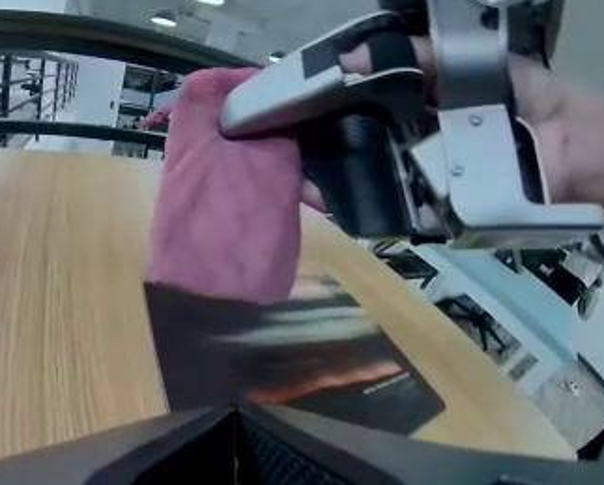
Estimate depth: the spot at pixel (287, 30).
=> I'd say 5.069 m.
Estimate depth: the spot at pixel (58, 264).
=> I'd say 0.185 m.
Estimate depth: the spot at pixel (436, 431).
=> I'd say 0.208 m.
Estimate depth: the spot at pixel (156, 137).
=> I'd say 0.608 m.
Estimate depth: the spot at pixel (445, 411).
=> I'd say 0.235 m.
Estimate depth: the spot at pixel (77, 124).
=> I'd say 0.488 m.
